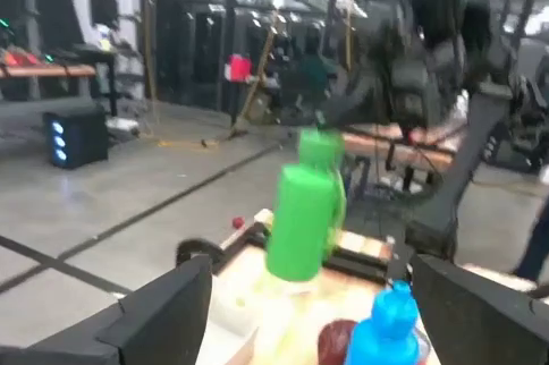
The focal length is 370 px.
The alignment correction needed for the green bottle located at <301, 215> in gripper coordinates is 1 cm right and 10 cm down.
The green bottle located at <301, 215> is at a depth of 42 cm.
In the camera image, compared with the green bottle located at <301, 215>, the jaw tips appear lower.
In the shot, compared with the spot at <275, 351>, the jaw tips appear higher.
